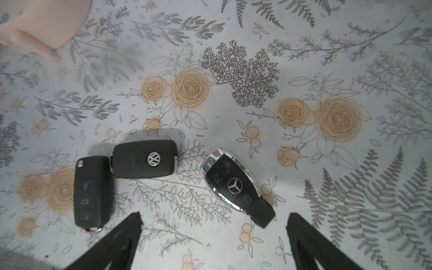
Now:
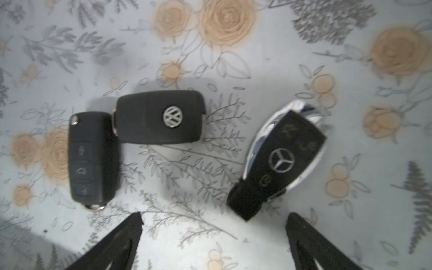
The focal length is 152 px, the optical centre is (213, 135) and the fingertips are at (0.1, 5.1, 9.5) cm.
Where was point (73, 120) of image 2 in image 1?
[79, 163]
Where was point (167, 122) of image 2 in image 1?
[150, 163]
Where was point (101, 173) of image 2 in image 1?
[100, 202]
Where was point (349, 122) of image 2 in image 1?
[269, 156]
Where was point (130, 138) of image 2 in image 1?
[123, 175]
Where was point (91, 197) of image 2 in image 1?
[92, 221]
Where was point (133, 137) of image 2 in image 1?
[125, 174]
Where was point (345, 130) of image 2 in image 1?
[267, 161]
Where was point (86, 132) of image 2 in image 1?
[89, 171]
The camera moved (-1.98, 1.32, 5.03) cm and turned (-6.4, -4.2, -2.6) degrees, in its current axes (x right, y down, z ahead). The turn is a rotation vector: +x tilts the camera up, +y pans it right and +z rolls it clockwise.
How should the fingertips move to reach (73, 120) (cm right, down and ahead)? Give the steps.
Same point in image 1: (79, 163)
Lens distortion: small
Without the rotation = (79, 163) rotated by (6.4, 4.2, 2.6) degrees = (98, 139)
Parallax in x = 98 - 73 = 25 px
Pixels from centre = 98 - 213 = -115 px
Depth = (focal length * move right - pixels from centre * move ahead) / parallax = (152 * (-1.98) - (-115) * 5.03) / 25 = (-300.96 - (-578.45)) / 25 = 277.49 / 25 = 11.1 cm
Right of the camera = (x - centre x) * depth / focal length = (73 - 213) * 11.1 / 152 = -10.2 cm
Down from the camera = (y - centre y) * depth / focal length = (120 - 135) * 11.1 / 152 = -1.1 cm
Offset = (right, down, depth) - fingertips = (-10.2, -1.1, 11.1) - (0.1, 5.1, 9.5) = (-10.3, -6.2, 1.6) cm
Is that point where the fingertips would close? no
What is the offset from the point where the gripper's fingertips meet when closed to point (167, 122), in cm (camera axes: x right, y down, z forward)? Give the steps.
Same point in image 1: (150, 163)
Lens distortion: small, but non-square pixels can throw off triangulation
Estimated depth ≈ 9.6 cm
Right of the camera = (x - centre x) * depth / focal length = (167 - 213) * 9.6 / 152 = -2.9 cm
Down from the camera = (y - centre y) * depth / focal length = (122 - 135) * 9.6 / 152 = -0.8 cm
Offset = (right, down, depth) - fingertips = (-2.9, -0.8, 9.6) - (0.1, 5.1, 9.5) = (-3.0, -5.9, 0.1) cm
Is that point where the fingertips would close? no
